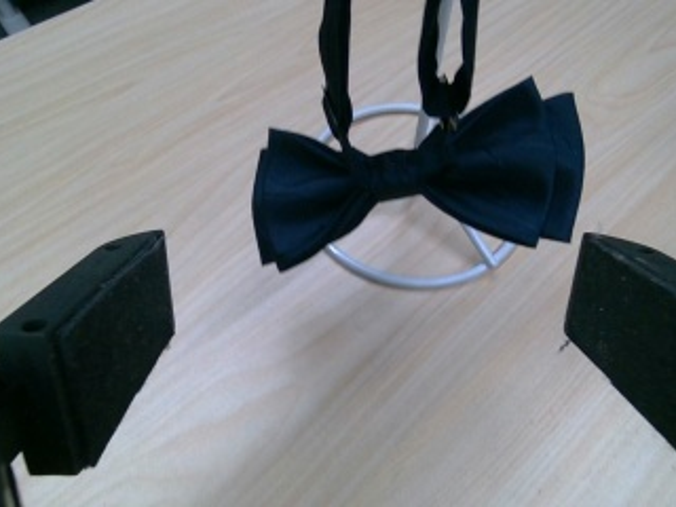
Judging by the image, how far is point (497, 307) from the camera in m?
0.244

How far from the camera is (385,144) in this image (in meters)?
0.303

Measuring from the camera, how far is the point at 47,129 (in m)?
0.307

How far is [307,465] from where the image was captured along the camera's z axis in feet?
0.670

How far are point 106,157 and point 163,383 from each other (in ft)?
0.525

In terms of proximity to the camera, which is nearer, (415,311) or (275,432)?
(275,432)

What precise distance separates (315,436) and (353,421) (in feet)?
0.062

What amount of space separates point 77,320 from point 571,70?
1.243 feet

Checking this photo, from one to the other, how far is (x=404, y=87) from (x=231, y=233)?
0.168 m

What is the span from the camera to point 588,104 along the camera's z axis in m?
0.324

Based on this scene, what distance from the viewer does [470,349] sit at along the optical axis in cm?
23.2

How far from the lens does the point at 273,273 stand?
254 millimetres

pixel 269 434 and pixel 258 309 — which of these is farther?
pixel 258 309

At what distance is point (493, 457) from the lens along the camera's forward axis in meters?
0.207

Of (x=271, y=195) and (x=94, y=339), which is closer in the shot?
(x=94, y=339)

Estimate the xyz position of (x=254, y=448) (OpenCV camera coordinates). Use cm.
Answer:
(-3.8, 8.9, 20.7)

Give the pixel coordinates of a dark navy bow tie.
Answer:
(419, 180)

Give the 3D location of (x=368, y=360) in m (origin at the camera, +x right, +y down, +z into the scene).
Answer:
(0.015, 0.053, 0.229)
